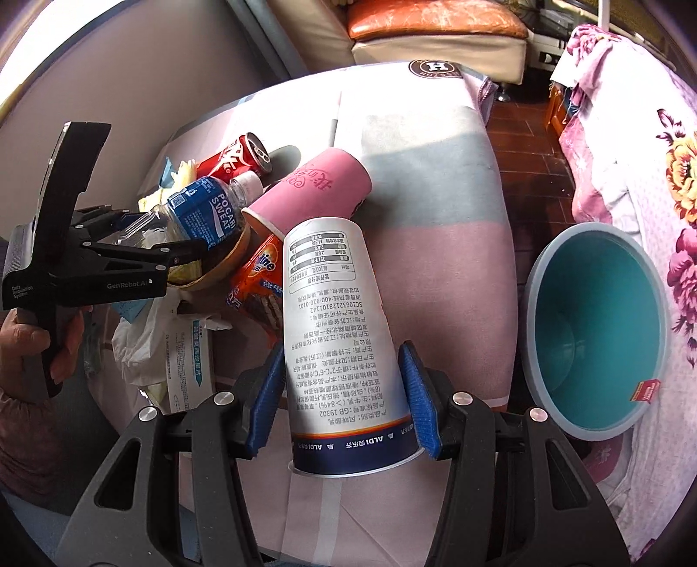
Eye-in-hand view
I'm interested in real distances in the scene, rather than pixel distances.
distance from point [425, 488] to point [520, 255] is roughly 69.0 cm
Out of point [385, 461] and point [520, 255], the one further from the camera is point [520, 255].
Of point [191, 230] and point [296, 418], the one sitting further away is point [191, 230].
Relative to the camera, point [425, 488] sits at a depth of 14.0 cm.
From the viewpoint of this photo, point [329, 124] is 27.7 cm away.
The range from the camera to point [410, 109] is 25.1 cm.
